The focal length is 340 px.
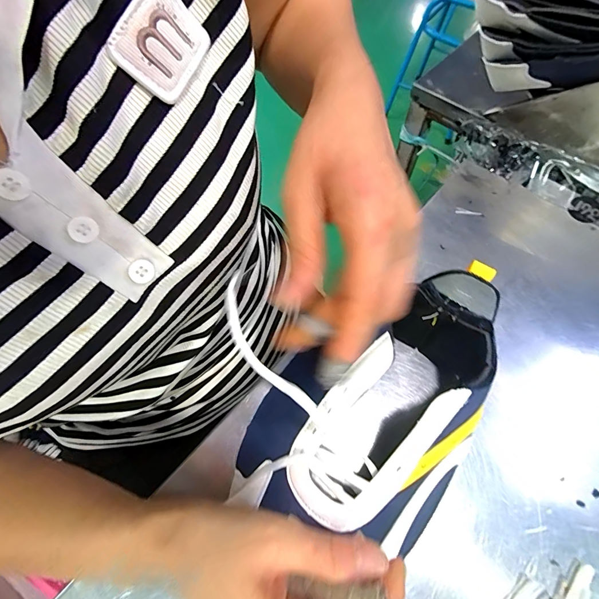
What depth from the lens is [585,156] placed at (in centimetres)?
38.9

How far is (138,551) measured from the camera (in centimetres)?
17.9

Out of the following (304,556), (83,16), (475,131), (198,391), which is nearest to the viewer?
(83,16)

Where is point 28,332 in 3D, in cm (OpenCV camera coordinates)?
(-11.1, 1.3, 13.9)

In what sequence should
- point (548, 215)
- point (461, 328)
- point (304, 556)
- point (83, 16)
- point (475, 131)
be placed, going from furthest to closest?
point (475, 131), point (548, 215), point (461, 328), point (304, 556), point (83, 16)

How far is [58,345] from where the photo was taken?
148 mm

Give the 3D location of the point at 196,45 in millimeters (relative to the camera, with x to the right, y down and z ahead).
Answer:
(-45, -112, 150)

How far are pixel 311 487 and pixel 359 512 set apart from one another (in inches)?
1.29

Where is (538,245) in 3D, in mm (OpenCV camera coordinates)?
(258, -58, 368)

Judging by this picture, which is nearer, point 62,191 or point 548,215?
point 62,191

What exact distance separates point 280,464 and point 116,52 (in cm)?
23.8

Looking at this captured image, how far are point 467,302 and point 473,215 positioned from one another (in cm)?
18.1

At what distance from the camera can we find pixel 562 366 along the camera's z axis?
300 mm

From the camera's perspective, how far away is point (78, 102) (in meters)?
0.130

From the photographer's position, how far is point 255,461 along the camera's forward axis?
250 mm

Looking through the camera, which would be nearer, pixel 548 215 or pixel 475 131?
pixel 548 215

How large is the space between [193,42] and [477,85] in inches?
18.94

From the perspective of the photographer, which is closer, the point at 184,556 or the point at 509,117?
the point at 184,556

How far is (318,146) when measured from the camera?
161 millimetres

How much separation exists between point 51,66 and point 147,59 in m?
0.034

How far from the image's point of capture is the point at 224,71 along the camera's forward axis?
6.32 inches

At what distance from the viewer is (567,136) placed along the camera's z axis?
1.265 ft

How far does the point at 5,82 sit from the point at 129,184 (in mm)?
47
